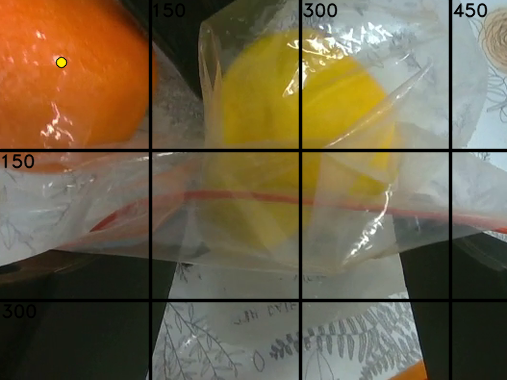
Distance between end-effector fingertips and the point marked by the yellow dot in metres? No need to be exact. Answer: 0.09 metres
